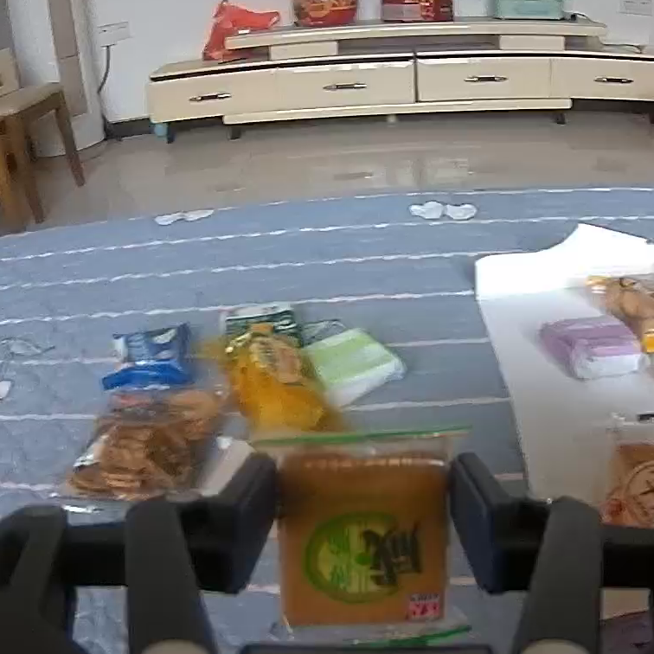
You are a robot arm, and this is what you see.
Along the camera's axes, how far is it from the cream TV cabinet seen at (405, 76) to the cracker bag seen at (150, 444) in each of left/right, up/down and forward/back? (Unit: centimetres)
Left by 25.8cm, down by 103.6cm, back by 208.2cm
As seen in the frame, should the green round label seen at (363, 537) be carried up or down to reach the cream TV cabinet seen at (405, 76)?
Up
To get the cream TV cabinet seen at (405, 76) to the yellow bag seen at (274, 378), which way does it have to go in the frame: down or up?
Down
To get the yellow bag seen at (274, 378) over to the cracker bag seen at (150, 444), would it have to go right or left in the image?
Left
